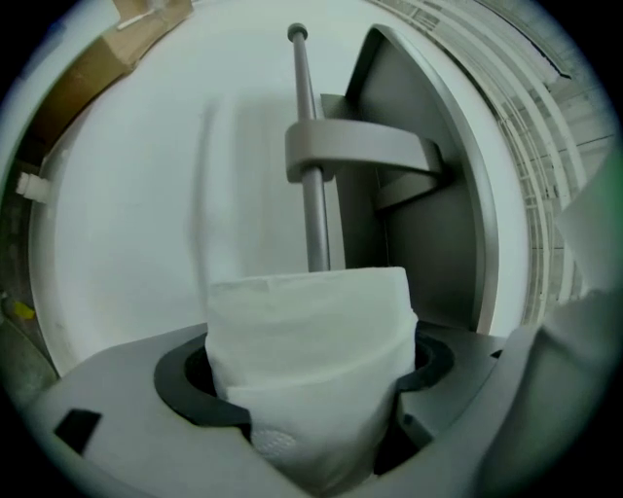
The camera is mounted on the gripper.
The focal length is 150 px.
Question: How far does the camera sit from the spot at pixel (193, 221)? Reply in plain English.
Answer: The depth of the spot at pixel (193, 221) is 9.8 centimeters.

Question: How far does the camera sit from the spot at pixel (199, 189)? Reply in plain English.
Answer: The depth of the spot at pixel (199, 189) is 9.9 centimeters.

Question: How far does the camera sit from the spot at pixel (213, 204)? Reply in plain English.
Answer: The depth of the spot at pixel (213, 204) is 10.3 centimeters.

